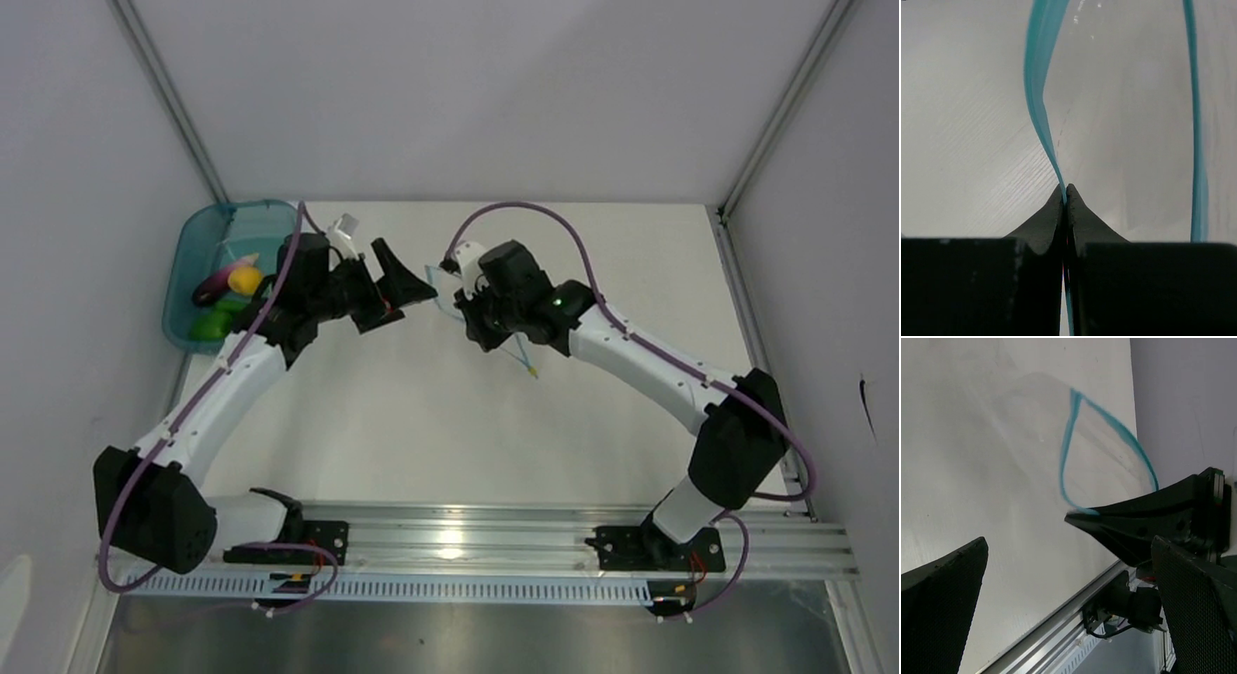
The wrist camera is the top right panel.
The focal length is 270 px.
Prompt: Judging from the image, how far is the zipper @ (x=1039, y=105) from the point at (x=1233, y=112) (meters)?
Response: Roughly 0.226 m.

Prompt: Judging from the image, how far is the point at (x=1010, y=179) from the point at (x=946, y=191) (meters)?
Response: Roughly 0.084 m.

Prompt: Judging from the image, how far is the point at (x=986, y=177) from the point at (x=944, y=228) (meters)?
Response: Roughly 0.088 m.

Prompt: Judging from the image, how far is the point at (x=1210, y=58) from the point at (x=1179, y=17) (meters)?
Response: Roughly 0.058 m.

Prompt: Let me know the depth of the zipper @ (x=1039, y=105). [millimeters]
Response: 326 mm from the camera.

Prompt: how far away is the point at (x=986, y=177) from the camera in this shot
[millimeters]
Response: Its depth is about 338 mm.

